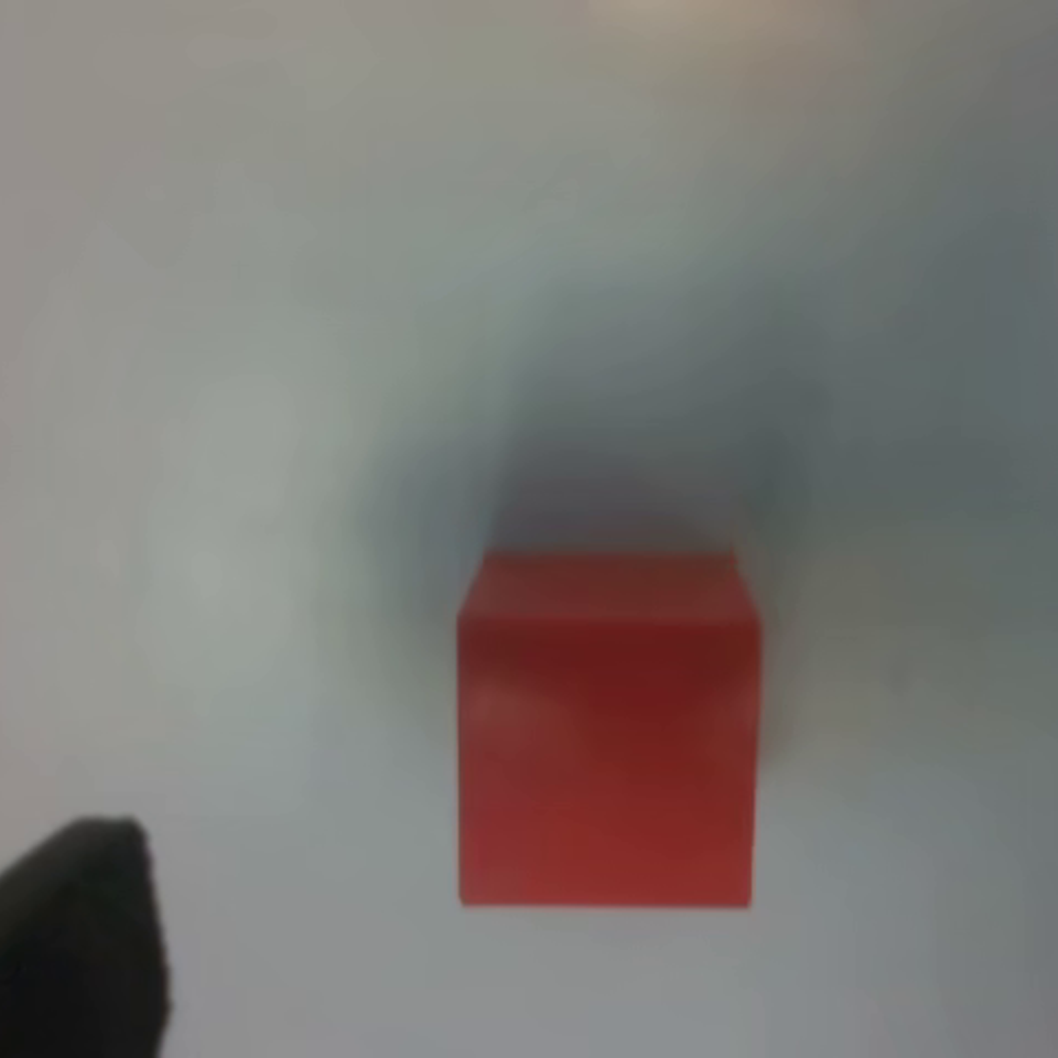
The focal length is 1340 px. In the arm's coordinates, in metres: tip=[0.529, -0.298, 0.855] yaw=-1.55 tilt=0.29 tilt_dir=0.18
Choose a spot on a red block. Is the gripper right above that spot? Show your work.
Red block: pixel (605, 666)
Where the gripper would land: (618, 718)
Error right in the picture ≈ -0.002 m
Error up in the picture ≈ 0.007 m
Picture right, in the arm's axes = (cos(yaw), sin(yaw)) = (cos(-1.55), sin(-1.55)) = (0.021, -1.000)
Picture up, in the arm's axes = (-sin(yaw), cos(yaw)) = (1.000, 0.021)
Move = error right × picture right + error up × picture up = -0.002 × (0.021, -1.000) + 0.007 × (1.000, 0.021) = (0.007, 0.002) m
Target = tip + move = (0.529, -0.298) + (0.007, 0.002) = (0.536, -0.296) m
Length of the move = √(0.007² + 0.002²) = 0.007 m
Lined up (within 0.02 m)? 0.007 < 0.02, so yes
